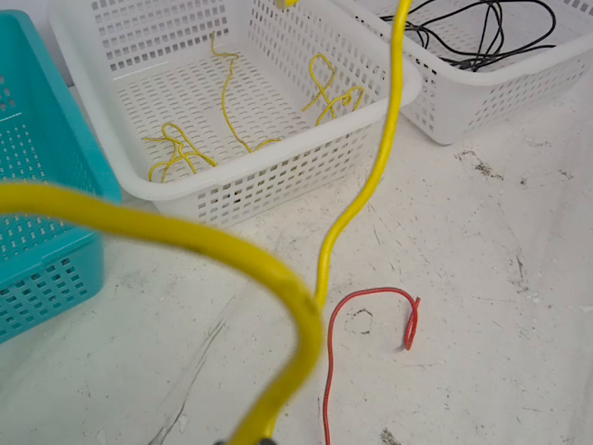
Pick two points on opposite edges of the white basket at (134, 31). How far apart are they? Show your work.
Actual size ≈ 26.3 cm
Opposite edges: (95, 132), (359, 23)
Size in the image = √((359 - 95)² + (132 - 23)²) = 286 px
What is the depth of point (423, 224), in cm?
42.7
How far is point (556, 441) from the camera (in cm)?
30.5
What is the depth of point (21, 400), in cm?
34.2
